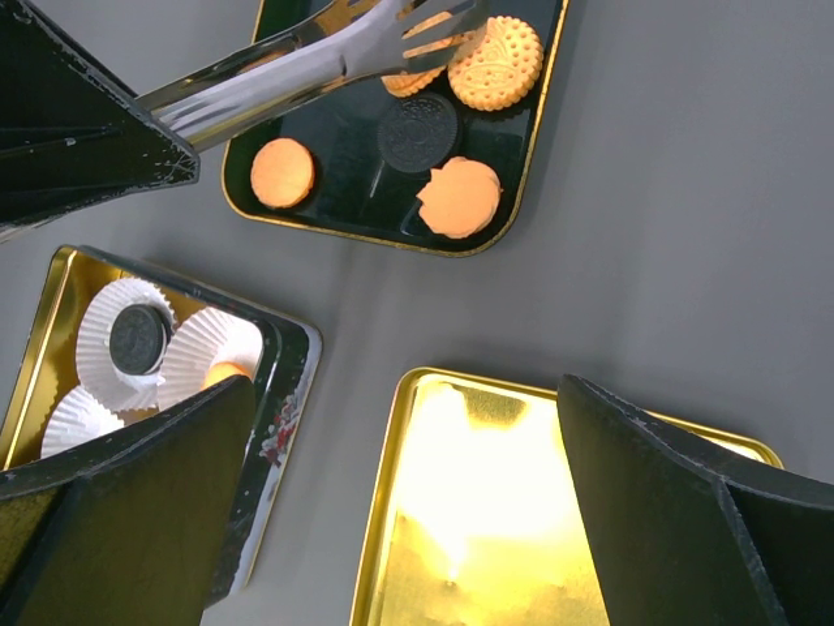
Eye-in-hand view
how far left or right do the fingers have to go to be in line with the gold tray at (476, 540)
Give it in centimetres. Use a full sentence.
Taken left-right from the claw, the gold tray at (476, 540) is located 3.4 cm right.

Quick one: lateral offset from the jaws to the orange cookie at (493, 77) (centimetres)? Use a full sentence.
Measured sideways from the fingers, the position of the orange cookie at (493, 77) is 4.3 cm right.

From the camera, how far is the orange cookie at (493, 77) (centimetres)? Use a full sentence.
The orange cookie at (493, 77) appears at a camera distance of 25.9 cm.

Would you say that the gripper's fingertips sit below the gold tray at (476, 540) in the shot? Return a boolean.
False.

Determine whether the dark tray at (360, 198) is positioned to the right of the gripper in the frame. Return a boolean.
false

